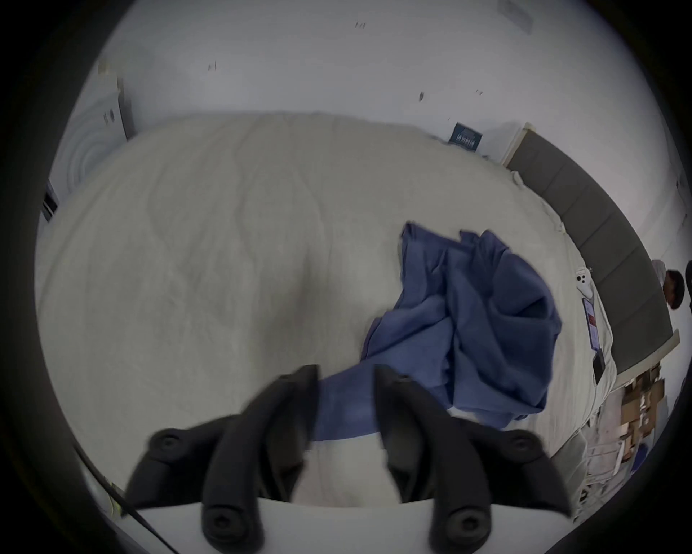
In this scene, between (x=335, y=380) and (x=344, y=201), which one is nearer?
(x=335, y=380)

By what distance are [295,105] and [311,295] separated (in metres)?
0.952

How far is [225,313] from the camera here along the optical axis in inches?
6.97

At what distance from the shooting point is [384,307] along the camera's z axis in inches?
8.48

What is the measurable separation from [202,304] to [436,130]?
114.0 cm

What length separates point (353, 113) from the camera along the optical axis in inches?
28.92

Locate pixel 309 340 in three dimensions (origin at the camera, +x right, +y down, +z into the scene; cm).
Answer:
(-3.5, 5.8, 18.2)

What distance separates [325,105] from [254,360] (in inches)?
39.55

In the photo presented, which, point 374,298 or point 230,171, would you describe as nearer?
point 374,298

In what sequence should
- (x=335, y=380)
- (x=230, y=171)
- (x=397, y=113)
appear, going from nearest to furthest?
(x=335, y=380) → (x=230, y=171) → (x=397, y=113)

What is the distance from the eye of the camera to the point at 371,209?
30.0 centimetres

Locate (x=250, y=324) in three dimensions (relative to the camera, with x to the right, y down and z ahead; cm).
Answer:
(-9.2, 4.4, 17.8)

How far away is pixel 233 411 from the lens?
0.133m

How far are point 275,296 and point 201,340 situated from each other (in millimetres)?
88

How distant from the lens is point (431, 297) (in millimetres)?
219

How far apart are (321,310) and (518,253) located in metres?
0.423

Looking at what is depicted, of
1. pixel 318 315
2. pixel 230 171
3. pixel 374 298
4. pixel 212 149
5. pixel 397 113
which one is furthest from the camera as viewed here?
pixel 397 113

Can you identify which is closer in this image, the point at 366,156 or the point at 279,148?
the point at 279,148

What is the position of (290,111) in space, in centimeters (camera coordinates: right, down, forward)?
(-25.6, -75.6, 70.4)

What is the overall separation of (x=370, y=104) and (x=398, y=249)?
33.83 inches

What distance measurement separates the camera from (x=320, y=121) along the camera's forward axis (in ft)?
1.877

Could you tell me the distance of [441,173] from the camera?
1.472ft

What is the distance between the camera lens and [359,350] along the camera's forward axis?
7.34 inches
